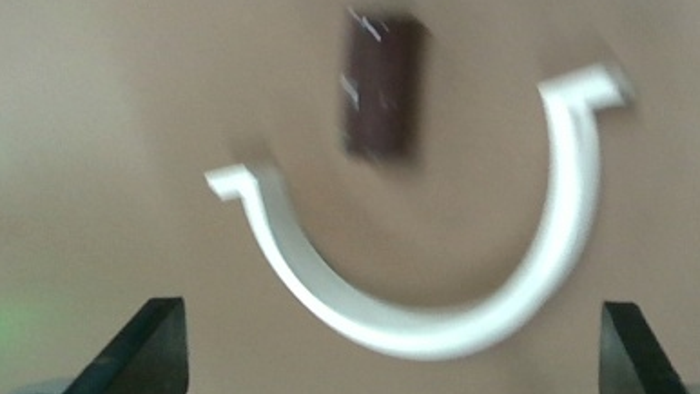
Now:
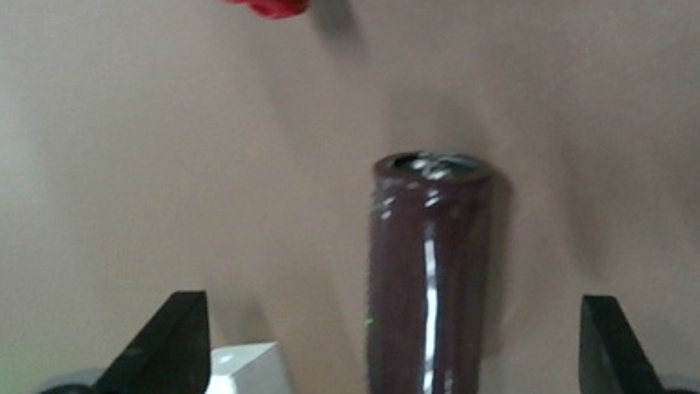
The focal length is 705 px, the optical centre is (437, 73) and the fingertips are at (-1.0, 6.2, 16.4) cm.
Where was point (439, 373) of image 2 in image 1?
[384, 128]
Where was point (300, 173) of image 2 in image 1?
[297, 40]
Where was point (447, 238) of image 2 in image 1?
[387, 45]
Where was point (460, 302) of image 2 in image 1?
[396, 85]
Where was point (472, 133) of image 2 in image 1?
[405, 1]
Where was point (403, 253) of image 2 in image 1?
[361, 52]
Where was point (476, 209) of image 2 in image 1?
[405, 33]
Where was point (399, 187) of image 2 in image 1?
[360, 18]
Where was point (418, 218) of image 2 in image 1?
[370, 33]
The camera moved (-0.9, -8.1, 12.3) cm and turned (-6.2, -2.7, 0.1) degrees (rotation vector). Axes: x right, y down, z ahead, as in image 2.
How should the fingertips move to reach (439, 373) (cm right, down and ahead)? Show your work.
Same point in image 1: (384, 128)
Lens distortion: small
Corrected for the turn = (384, 128) rotated by (6.2, 2.7, -0.1) degrees = (417, 52)
Shift in y = 52 - 373 = -321 px
Pixels from centre = 52 - 73 = -21 px
Depth = (focal length * move down - pixels from centre * move ahead) / shift = (705 * (-8.1) - (-21) * 12.3) / (-321) = (-5710.5 - (-258.3)) / (-321) = -5452.2 / (-321) = 17.0 cm
Right of the camera = (x - centre x) * depth / focal length = (439 - 437) * 17.0 / 705 = 0.0 cm
Down from the camera = (y - centre y) * depth / focal length = (373 - 73) * 17.0 / 705 = 7.2 cm
Offset = (right, down, depth) - fingertips = (0.0, 7.2, 17.0) - (-1.0, 6.2, 16.4) = (1.0, 1.0, 0.6) cm
Is that point where the fingertips would close? maybe
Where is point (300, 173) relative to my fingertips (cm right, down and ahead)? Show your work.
Same point in image 1: (297, 40)
Lens distortion: small
Corrected for the turn = (297, 40) rotated by (6.2, 2.7, -0.1) degrees = (330, -36)
Shift in y = -36 - 173 = -209 px
Pixels from centre = -36 - 73 = -109 px
Depth = (focal length * move down - pixels from centre * move ahead) / shift = (705 * (-8.1) - (-109) * 12.3) / (-209) = (-5710.5 - (-1340.7)) / (-209) = -4369.8 / (-209) = 20.9 cm
Right of the camera = (x - centre x) * depth / focal length = (300 - 437) * 20.9 / 705 = -4.1 cm
Down from the camera = (y - centre y) * depth / focal length = (173 - 73) * 20.9 / 705 = 3.0 cm
Offset = (right, down, depth) - fingertips = (-4.1, 3.0, 20.9) - (-1.0, 6.2, 16.4) = (-3.1, -3.2, 4.5) cm
Is that point where the fingertips would close? no
